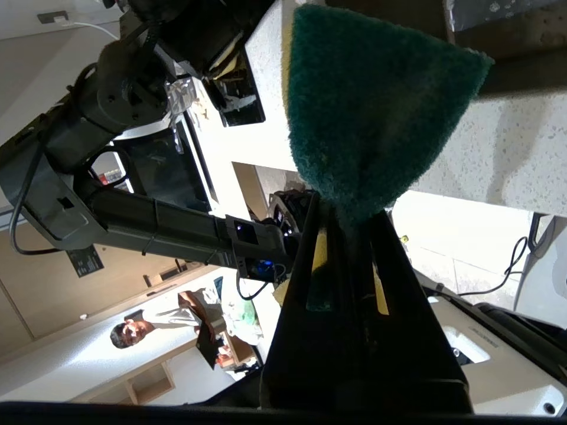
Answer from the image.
(1) What depth does the camera see point (59, 382) at?
A: 9 feet
B: 14 feet
C: 21 feet
Solution: A: 9 feet
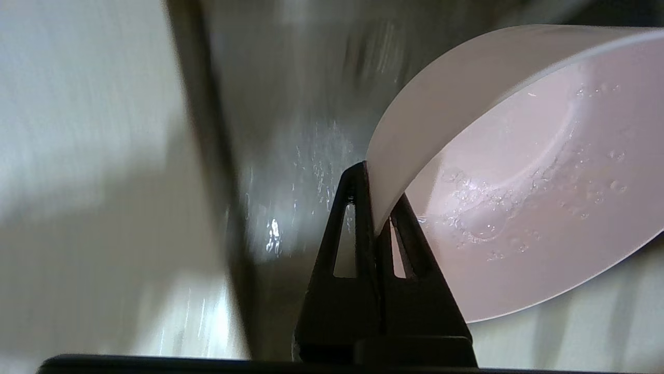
(2) What depth does the camera see point (593, 343) at?
A: 2 feet
B: 4 feet
C: 1 foot
Solution: C: 1 foot
